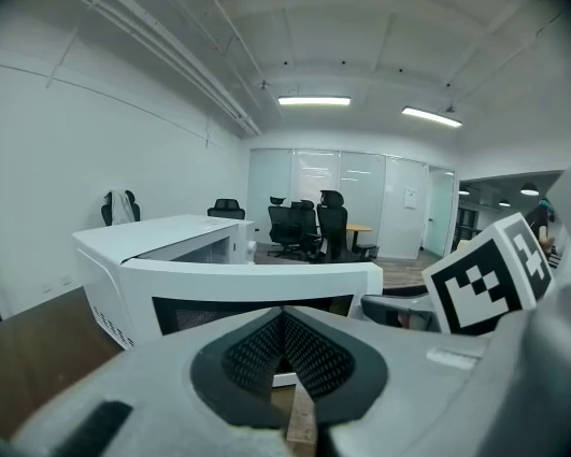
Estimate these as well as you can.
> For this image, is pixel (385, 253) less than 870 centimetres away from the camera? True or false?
True.
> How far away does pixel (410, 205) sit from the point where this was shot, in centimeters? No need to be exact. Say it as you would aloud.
Three hundred thirty-three centimetres.
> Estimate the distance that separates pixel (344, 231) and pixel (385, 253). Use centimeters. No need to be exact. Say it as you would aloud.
Two hundred seventy-nine centimetres.
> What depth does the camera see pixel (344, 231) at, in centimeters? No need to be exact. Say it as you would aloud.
One hundred fifty-two centimetres.
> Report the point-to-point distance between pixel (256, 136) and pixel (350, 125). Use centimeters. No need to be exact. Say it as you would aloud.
Two hundred twenty-five centimetres.
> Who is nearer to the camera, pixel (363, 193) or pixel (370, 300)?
Pixel (370, 300).
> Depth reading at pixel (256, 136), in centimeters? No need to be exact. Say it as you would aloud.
Three hundred sixty-eight centimetres.
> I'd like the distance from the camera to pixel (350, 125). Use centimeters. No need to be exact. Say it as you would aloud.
Three hundred thirty-one centimetres.
